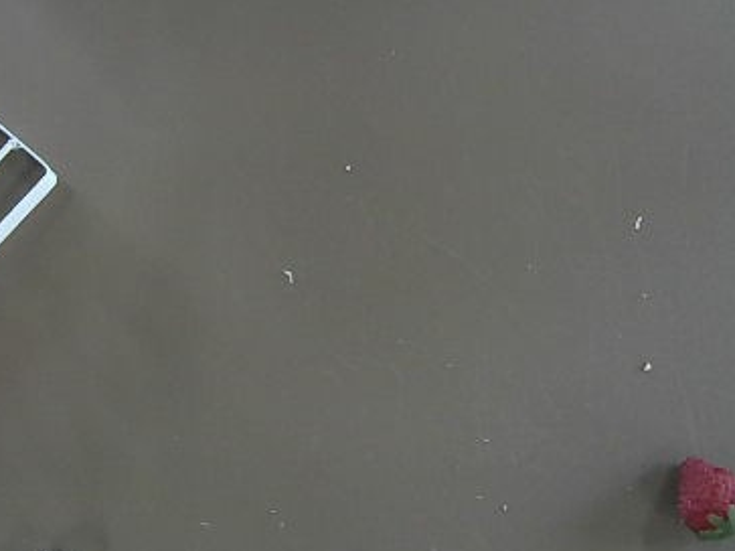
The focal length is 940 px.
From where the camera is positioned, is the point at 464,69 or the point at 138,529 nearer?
the point at 138,529

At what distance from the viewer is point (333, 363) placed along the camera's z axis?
45.9cm

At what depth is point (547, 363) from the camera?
0.465 meters

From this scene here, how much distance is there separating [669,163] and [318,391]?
212 mm

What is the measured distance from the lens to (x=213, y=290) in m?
0.463

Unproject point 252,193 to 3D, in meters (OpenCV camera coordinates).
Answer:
(-0.059, -0.042, 0.473)

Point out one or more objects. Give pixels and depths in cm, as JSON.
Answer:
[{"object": "strawberry", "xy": [713, 499], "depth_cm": 43.0}]

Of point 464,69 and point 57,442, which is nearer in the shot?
point 57,442

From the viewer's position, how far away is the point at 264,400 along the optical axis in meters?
0.454

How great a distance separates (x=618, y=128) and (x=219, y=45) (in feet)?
0.693

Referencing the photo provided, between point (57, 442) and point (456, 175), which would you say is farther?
point (456, 175)

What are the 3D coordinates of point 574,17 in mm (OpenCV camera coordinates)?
(109, -137, 502)

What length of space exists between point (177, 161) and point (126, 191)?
0.098 ft

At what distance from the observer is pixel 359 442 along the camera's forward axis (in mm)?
452

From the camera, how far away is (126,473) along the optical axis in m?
0.443

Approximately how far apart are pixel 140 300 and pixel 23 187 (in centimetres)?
8.6

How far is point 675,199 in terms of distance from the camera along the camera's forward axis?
19.08 inches

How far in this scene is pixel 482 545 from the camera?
1.464ft
